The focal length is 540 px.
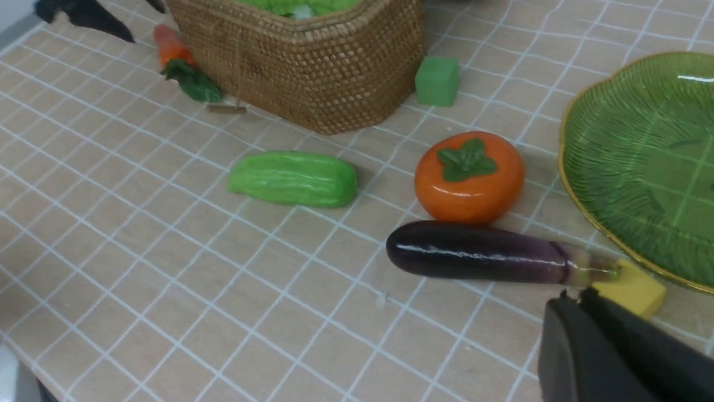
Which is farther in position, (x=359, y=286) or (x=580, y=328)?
(x=359, y=286)

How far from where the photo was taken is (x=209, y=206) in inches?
20.65

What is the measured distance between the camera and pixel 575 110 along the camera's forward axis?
0.460 m

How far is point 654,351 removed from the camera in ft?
0.283

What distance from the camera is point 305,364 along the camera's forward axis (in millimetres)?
403

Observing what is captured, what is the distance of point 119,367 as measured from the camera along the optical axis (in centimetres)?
43.3

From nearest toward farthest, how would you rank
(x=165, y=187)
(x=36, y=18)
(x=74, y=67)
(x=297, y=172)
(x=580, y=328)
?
1. (x=580, y=328)
2. (x=297, y=172)
3. (x=165, y=187)
4. (x=74, y=67)
5. (x=36, y=18)

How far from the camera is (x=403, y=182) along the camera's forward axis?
494mm

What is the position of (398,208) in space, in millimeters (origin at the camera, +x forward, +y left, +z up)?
(477, -37, -6)

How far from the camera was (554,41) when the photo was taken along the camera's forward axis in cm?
57.8

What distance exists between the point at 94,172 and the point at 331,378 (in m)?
0.366

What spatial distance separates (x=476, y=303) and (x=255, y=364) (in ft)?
0.568

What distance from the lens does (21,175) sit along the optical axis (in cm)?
61.2

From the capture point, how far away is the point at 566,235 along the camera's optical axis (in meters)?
0.426

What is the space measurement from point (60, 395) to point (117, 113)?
34.1 centimetres

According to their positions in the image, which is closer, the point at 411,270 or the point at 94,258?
the point at 411,270

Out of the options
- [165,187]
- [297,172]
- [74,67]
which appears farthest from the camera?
[74,67]

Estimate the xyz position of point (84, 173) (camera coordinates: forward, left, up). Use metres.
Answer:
(0.593, 0.294, 0.030)

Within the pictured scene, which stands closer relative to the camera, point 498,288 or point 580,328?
point 580,328

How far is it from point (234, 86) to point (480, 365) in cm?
40.1

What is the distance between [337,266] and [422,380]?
0.120 meters

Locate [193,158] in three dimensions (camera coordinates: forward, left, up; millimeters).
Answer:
(572, 172, 44)

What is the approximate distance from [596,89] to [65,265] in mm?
508
